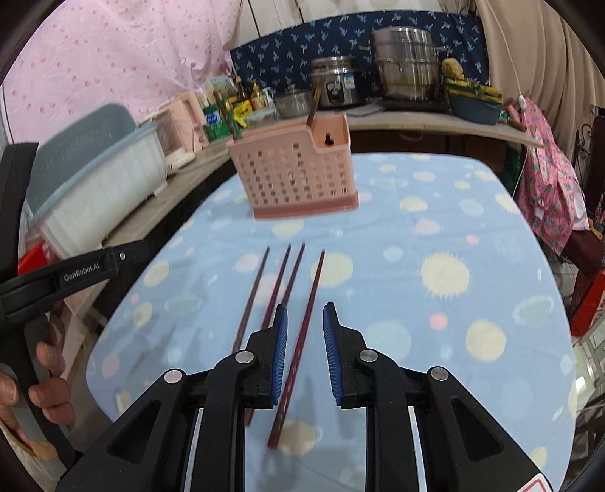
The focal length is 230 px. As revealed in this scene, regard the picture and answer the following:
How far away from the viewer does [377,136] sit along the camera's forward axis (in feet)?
2.377

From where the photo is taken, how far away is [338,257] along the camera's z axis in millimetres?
294

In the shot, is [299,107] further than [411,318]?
Yes

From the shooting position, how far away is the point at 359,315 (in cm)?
22.9

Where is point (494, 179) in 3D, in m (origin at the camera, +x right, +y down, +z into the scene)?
(0.394, -0.154, 0.347)

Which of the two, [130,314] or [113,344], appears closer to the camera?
[113,344]

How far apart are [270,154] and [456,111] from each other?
2.585 ft

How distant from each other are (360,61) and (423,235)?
1149 millimetres

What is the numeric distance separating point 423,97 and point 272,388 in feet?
3.312

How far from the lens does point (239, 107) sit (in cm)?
97.3

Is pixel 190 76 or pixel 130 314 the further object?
pixel 190 76

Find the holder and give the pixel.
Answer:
(299,182)

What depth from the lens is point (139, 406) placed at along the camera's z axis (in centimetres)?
4.6

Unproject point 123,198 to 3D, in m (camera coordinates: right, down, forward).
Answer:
(-0.408, -0.127, 0.405)

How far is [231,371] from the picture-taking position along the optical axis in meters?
0.067

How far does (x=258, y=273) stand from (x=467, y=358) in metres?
0.266

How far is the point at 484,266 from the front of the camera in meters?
0.222

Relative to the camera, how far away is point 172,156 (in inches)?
25.00
